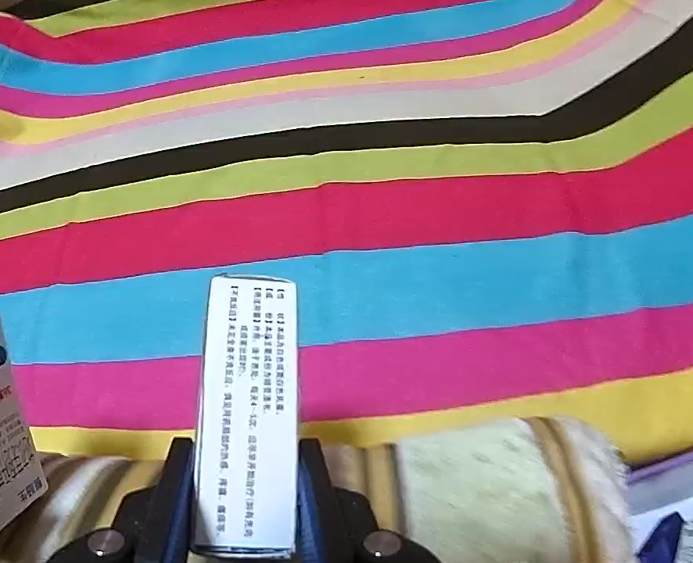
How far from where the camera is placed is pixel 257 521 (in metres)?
0.094

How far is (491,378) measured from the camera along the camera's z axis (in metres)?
0.221

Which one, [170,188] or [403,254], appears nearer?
[403,254]

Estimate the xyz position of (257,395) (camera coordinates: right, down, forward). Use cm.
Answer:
(-2.1, 2.7, 11.1)

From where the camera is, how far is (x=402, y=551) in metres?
0.075

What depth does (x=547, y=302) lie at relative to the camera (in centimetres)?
24.9

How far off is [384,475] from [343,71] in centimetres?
42.3

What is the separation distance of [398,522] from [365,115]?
341 mm

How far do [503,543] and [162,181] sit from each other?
1.099 ft

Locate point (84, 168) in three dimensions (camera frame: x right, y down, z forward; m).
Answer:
(-0.230, -0.108, 0.380)

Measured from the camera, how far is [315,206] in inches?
12.29

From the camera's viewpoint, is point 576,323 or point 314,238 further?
point 314,238

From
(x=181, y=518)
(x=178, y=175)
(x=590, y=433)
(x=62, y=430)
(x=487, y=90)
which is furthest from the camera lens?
(x=487, y=90)

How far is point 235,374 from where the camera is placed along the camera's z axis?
0.113 metres

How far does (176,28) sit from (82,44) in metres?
0.131

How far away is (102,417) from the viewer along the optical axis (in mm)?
211

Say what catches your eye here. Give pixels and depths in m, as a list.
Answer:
- narrow white box [249,417]: 0.107 m

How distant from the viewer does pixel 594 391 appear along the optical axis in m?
0.210
